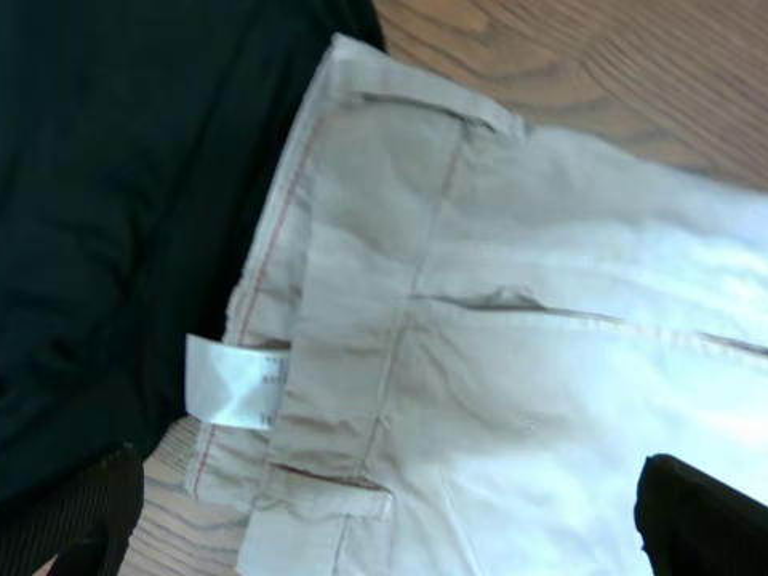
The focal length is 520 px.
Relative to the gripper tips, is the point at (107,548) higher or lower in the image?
Lower
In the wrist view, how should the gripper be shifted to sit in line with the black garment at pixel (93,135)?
13.4 cm to the left; 3.3 cm up
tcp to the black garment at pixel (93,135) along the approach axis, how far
About 16.7 cm
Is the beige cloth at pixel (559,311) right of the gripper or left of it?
Right
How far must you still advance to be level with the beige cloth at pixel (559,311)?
About 15.4 cm
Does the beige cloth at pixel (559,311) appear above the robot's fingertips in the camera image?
Yes
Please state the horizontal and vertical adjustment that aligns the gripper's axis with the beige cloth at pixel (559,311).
8.2 cm to the right; 4.9 cm down
